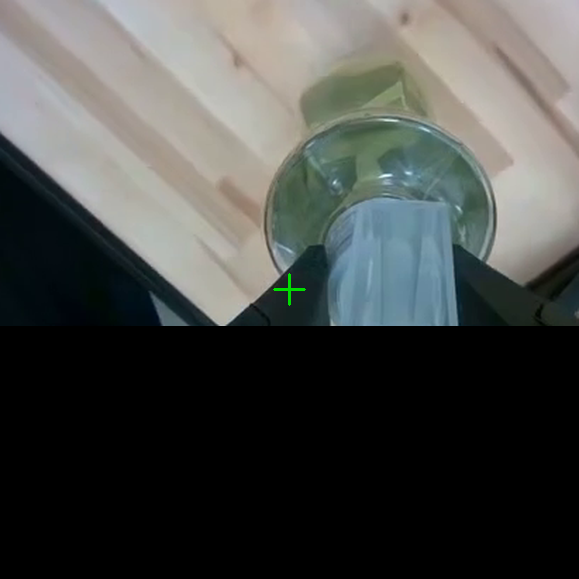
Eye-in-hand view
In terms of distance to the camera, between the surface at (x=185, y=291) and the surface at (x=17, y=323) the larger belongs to the surface at (x=17, y=323).
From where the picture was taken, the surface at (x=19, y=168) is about 0.41 m away.
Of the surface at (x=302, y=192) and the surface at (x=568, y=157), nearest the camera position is the surface at (x=302, y=192).
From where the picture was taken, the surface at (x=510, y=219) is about 0.32 m away.
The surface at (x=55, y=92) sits 0.38 m from the camera.
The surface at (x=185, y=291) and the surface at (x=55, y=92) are 0.19 m apart.
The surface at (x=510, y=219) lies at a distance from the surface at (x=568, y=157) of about 0.06 m.
